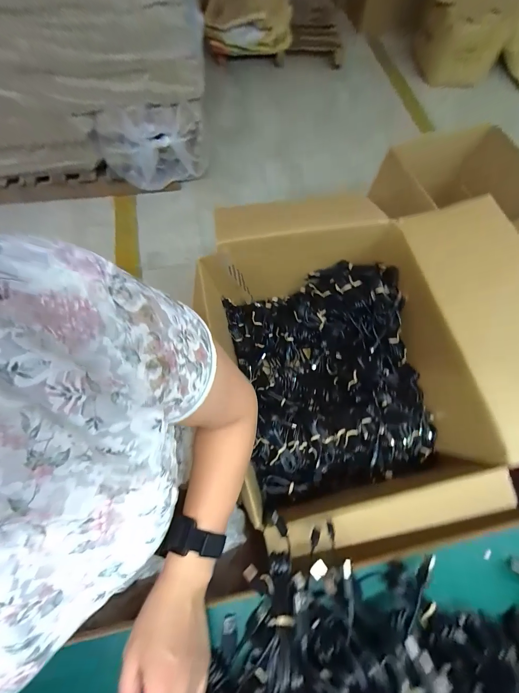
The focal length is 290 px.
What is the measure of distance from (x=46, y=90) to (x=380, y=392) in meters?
1.638

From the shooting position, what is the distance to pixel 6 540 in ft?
0.524

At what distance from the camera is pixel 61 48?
107.2cm

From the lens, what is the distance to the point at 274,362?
0.720m

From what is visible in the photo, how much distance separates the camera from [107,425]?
0.569ft

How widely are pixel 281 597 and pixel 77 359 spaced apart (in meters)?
0.328

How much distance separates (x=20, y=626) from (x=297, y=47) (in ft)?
9.356

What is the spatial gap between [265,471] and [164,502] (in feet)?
1.167

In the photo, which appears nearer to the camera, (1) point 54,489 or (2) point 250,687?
(1) point 54,489

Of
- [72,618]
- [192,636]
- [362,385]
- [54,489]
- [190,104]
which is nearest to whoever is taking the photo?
[54,489]

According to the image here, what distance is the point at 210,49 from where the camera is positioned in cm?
178.6

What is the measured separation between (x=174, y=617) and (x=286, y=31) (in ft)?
9.506

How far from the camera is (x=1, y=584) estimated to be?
161mm

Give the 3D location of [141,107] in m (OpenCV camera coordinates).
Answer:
(-0.482, -0.976, 1.198)

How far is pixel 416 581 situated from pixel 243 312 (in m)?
0.574

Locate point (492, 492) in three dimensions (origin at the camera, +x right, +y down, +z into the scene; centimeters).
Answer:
(31.9, 20.0, 40.3)

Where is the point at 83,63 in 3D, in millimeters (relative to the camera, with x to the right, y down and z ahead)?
(-662, -1064, 1104)

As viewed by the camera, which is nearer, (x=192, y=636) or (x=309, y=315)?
(x=192, y=636)

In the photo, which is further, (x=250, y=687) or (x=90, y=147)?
(x=90, y=147)

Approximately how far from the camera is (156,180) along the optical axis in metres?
1.453

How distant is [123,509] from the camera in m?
0.209

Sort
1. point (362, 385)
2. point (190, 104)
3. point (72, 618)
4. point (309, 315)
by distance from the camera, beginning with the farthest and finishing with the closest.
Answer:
point (190, 104), point (309, 315), point (362, 385), point (72, 618)

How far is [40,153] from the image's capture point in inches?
54.33
